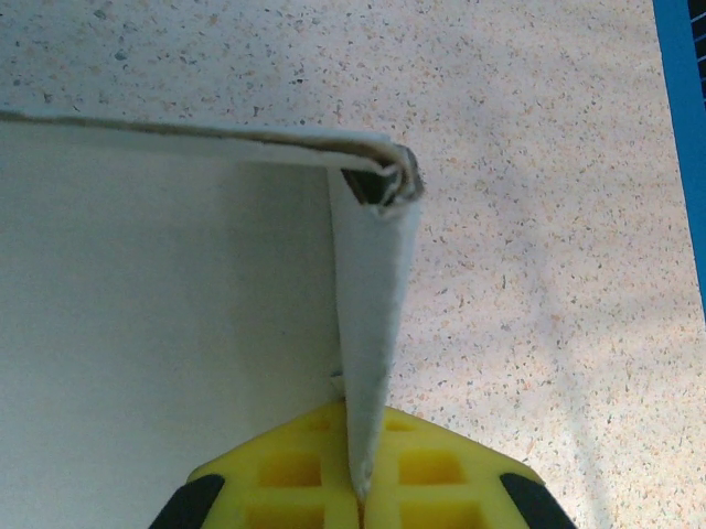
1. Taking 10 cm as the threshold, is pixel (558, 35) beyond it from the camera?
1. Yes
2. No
1
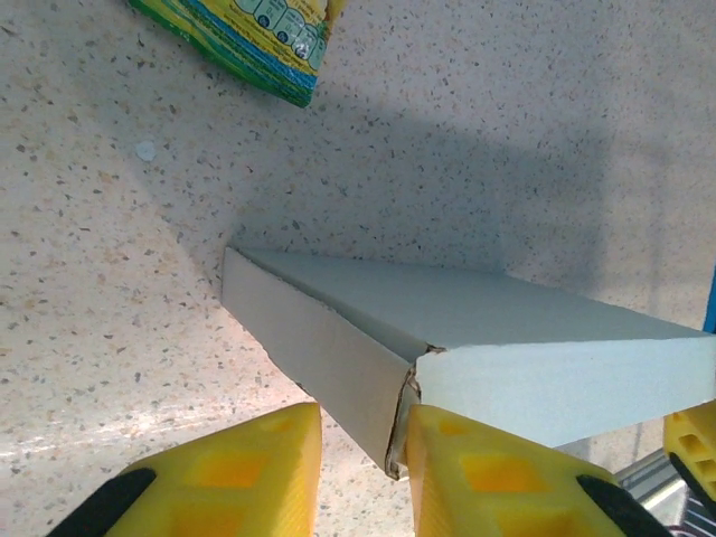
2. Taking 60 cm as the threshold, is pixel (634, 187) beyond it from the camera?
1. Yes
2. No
2
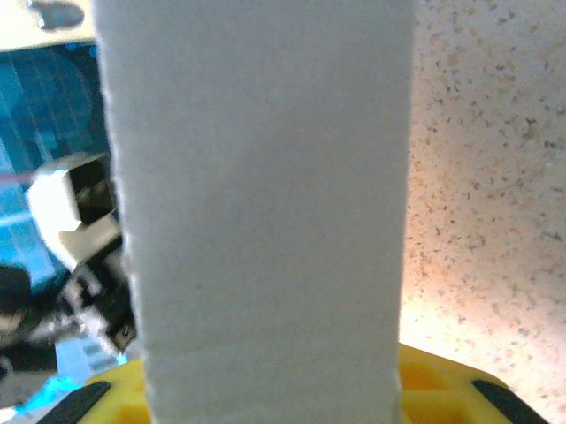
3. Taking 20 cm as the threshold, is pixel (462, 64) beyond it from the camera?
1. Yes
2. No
2
